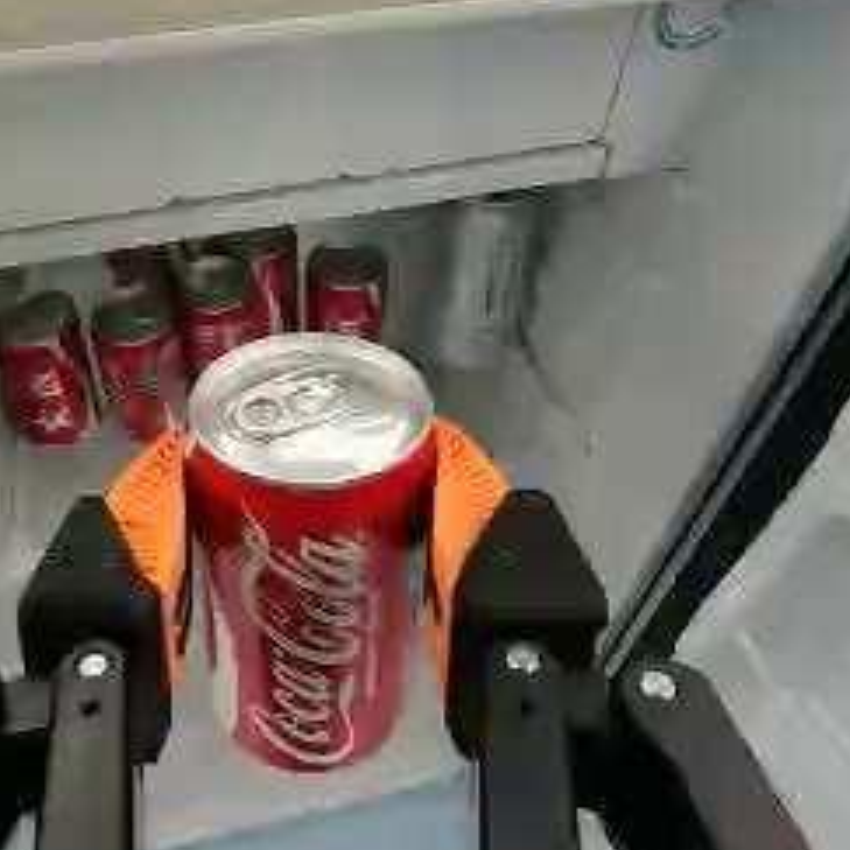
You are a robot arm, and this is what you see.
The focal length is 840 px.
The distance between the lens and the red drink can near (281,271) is 0.56 m.
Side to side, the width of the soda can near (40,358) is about 0.05 m.
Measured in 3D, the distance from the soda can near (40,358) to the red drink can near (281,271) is 0.16 m.
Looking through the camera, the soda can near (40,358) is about 0.52 m away.
